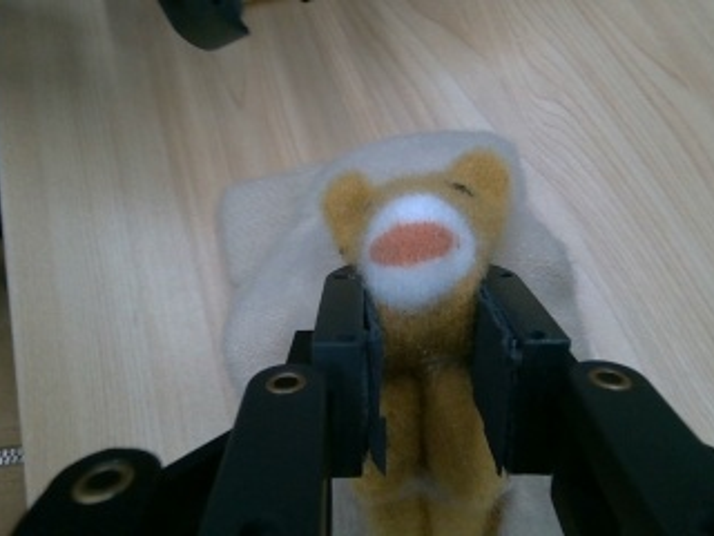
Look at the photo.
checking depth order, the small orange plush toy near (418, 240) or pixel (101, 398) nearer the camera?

The small orange plush toy near (418, 240).

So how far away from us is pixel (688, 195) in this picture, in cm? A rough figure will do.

23 cm.

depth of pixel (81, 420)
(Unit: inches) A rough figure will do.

8 in.

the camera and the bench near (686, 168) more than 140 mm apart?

Yes.

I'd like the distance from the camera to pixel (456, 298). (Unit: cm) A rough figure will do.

8 cm.

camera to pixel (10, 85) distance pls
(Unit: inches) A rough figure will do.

10 in.

